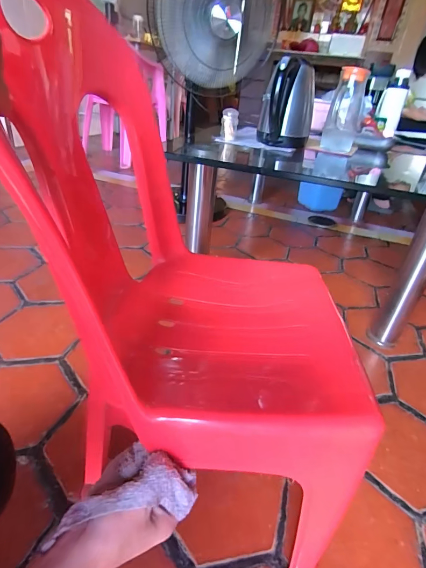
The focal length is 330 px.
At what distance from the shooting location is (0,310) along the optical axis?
2.975ft

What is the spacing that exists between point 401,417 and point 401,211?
173.1 cm

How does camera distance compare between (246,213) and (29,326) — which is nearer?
(29,326)

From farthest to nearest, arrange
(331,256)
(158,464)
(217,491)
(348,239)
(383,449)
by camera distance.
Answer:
(348,239) > (331,256) > (383,449) > (217,491) > (158,464)

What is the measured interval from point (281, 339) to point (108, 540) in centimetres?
27.9

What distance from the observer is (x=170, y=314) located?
0.47m

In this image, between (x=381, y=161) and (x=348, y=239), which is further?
(x=348, y=239)

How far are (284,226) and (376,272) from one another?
1.661 feet

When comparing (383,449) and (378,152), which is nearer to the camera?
(383,449)

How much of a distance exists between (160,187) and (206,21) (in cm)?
102.6

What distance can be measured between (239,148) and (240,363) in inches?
27.72

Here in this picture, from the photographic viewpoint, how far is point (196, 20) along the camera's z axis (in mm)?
1229

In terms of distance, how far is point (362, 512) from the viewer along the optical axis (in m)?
0.55

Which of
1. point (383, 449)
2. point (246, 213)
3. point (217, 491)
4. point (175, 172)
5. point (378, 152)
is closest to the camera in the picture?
point (217, 491)

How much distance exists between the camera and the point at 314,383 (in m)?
0.36

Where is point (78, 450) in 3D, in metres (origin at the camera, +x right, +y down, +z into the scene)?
(-0.245, 0.304, 0.600)

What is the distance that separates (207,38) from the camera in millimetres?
1184

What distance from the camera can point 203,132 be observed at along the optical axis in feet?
4.85

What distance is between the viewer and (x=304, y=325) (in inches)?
17.75

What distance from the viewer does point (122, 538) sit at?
26.8 centimetres

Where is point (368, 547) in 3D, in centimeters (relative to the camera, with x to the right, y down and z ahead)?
(24.1, 40.8, 50.9)

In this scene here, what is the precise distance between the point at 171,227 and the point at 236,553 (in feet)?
1.66

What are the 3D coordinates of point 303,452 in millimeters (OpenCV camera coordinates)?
(84, 156, 306)
